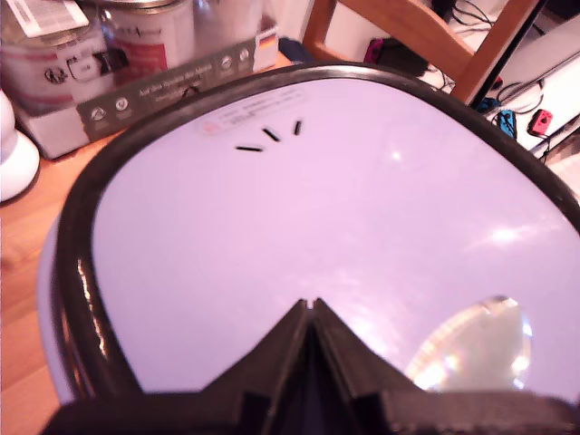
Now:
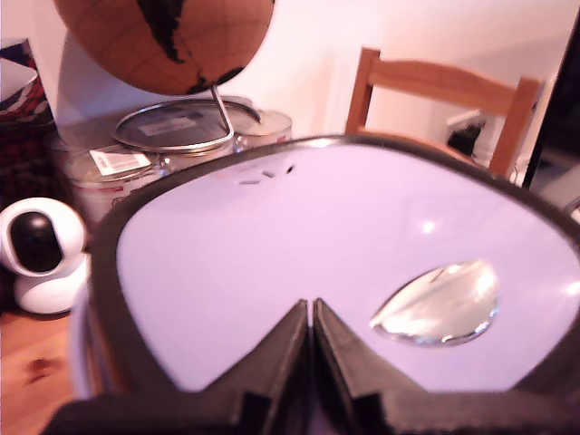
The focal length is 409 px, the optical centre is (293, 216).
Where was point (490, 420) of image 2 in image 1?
on the gripper
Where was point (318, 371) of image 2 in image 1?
on the gripper
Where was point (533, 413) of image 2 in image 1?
on the gripper
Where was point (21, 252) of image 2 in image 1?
out of view
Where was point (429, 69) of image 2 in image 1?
out of view
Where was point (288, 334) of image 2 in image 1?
on the gripper
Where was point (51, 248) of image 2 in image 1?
out of view
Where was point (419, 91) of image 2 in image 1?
out of view
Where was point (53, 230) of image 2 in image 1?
out of view
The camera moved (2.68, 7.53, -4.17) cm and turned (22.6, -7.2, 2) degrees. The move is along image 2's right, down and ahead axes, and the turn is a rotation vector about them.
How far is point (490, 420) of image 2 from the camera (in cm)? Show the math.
In image 1: it moves with the camera, so can't triangulate
Estimated depth ~ 5.2 cm
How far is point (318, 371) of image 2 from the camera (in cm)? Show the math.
In image 1: it moves with the camera, so can't triangulate
Estimated depth ~ 11.4 cm
